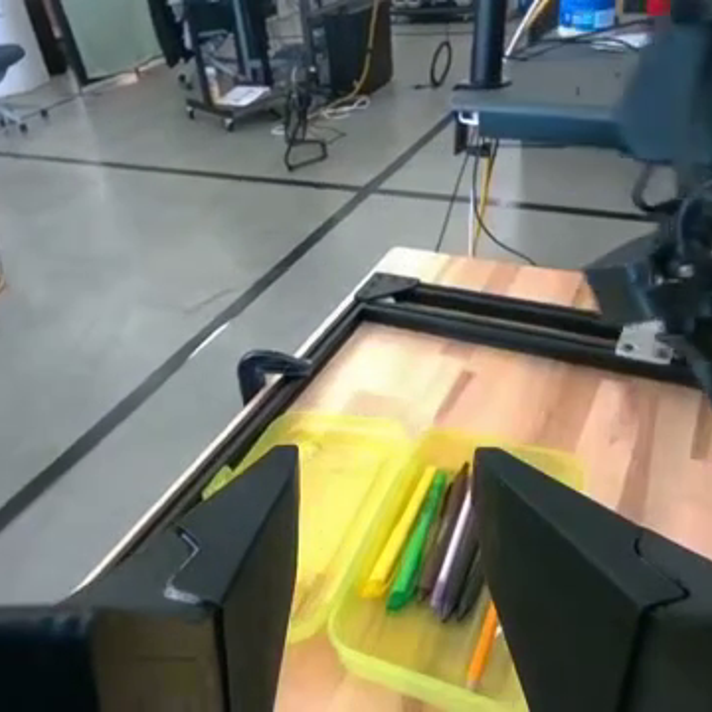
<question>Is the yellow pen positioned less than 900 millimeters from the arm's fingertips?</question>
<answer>Yes.</answer>
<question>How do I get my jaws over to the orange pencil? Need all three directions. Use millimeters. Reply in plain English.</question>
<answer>The TCP reaches the orange pencil after a tool-frame translation of 88 millimeters right, 270 millimeters down and 236 millimeters forward.</answer>
